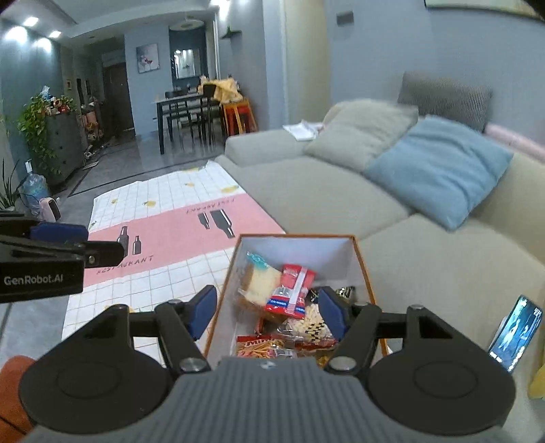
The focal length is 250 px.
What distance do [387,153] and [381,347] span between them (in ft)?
2.549

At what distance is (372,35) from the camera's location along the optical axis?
108.0 centimetres

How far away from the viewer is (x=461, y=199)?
0.584 m

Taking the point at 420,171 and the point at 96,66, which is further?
the point at 96,66

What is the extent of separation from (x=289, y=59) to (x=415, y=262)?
259.4cm

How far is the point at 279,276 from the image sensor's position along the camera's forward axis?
1.483 feet

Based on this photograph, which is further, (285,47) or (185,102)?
(185,102)

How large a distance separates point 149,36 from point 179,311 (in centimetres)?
533.4

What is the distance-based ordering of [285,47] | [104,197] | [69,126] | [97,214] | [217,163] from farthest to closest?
1. [69,126]
2. [285,47]
3. [217,163]
4. [104,197]
5. [97,214]

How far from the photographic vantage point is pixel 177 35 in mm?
3614

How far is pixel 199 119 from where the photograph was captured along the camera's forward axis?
3.599 meters

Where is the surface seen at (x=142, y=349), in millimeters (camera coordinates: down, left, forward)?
(209, 222, 375)

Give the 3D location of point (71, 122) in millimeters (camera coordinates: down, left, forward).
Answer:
(-1547, 2828, 2609)

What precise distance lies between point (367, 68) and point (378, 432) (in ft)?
5.518

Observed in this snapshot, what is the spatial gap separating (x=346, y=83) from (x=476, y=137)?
3.682 ft

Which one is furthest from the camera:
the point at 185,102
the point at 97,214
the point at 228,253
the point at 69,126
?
the point at 185,102

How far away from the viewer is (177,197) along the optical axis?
88.7 cm

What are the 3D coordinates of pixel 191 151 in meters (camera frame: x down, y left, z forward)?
(-1.024, 1.007, 3.114)

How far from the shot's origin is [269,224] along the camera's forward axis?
703mm

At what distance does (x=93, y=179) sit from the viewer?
2.543m

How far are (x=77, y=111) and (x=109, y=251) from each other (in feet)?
15.402

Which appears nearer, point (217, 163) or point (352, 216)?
point (352, 216)

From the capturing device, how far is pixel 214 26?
331.4cm
